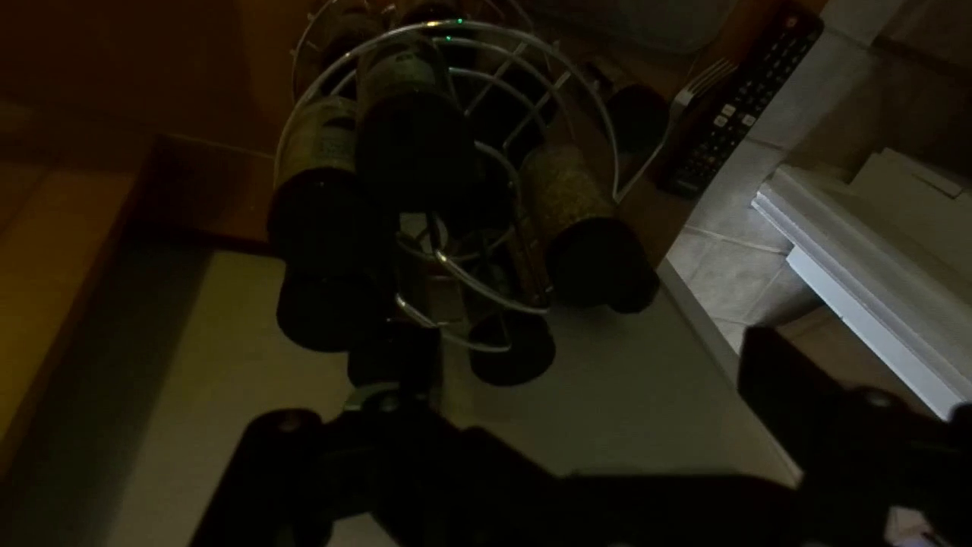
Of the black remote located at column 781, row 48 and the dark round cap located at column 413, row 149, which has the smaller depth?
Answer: the dark round cap
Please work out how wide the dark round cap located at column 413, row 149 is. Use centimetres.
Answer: roughly 4 cm
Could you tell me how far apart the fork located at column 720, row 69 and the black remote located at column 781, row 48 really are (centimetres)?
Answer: roughly 4 cm
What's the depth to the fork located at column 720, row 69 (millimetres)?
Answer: roughly 445 mm
